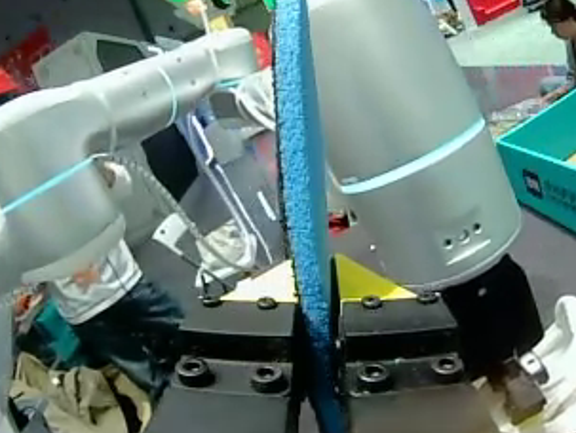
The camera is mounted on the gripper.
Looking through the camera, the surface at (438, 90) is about 190 millimetres away.
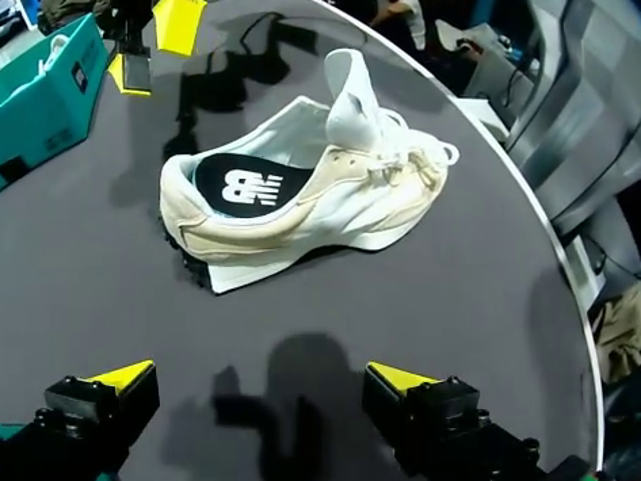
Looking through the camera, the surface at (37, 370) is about 166 millimetres away.
